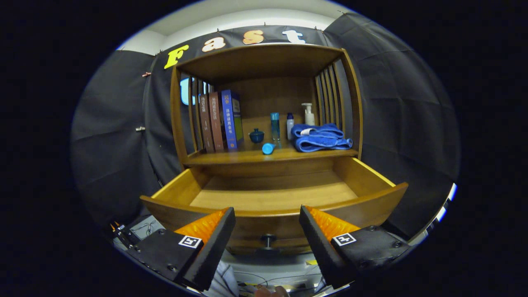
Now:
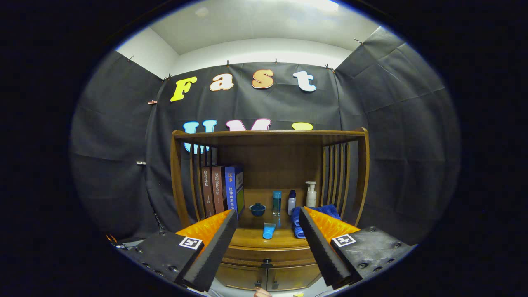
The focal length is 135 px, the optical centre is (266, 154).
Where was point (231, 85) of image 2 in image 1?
[223, 44]
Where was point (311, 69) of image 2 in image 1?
[299, 29]
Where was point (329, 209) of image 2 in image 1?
[329, 126]
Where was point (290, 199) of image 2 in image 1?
[288, 121]
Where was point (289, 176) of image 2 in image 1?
[286, 106]
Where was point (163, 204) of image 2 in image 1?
[165, 167]
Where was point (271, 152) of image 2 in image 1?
[265, 85]
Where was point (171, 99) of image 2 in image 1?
[165, 66]
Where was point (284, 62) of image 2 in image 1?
[272, 24]
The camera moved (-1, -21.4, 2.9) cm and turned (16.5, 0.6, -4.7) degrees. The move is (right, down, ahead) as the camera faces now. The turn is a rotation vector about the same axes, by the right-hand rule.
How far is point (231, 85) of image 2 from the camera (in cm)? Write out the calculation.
Same point in image 1: (223, 44)
Lens distortion: too large to triangulate
Depth by eye ≈ 107.5 cm
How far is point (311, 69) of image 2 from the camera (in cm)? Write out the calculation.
Same point in image 1: (299, 29)
Lens distortion: too large to triangulate
Depth by eye ≈ 114.9 cm
